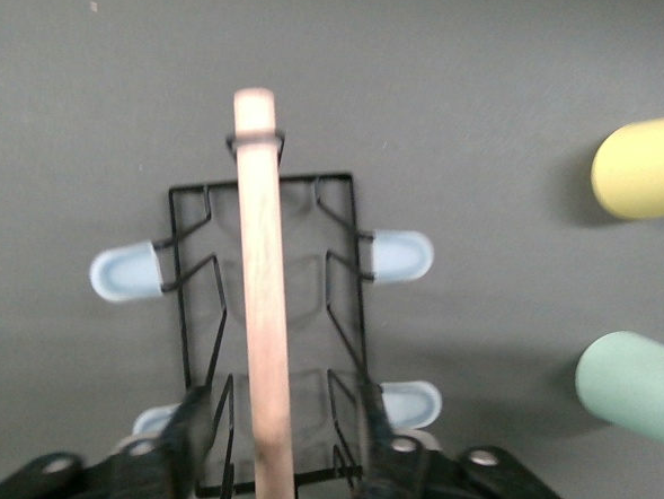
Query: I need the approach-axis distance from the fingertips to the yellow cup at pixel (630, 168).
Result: 15.3 cm
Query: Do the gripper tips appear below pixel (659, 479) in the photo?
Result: no
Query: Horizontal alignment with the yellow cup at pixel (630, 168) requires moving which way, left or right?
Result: right
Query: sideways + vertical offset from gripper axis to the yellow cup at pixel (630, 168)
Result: 23.5 cm to the right; 11.5 cm up
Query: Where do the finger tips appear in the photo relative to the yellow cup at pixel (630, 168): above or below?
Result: below
